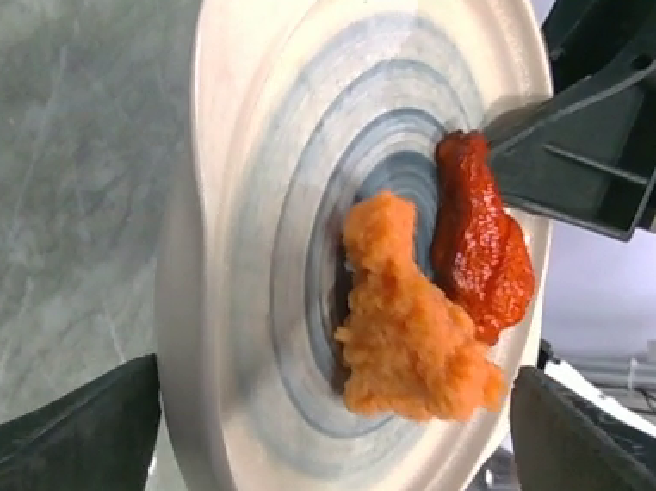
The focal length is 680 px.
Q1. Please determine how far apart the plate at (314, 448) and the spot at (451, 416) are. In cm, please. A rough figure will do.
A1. Around 4 cm.

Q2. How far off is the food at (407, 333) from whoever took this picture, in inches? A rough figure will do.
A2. Around 7 in.

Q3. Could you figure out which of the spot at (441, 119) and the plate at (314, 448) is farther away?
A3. The spot at (441, 119).

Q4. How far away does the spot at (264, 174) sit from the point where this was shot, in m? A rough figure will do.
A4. Around 0.15 m.

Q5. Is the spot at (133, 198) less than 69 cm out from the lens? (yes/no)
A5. Yes.

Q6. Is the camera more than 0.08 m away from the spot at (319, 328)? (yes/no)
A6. Yes.

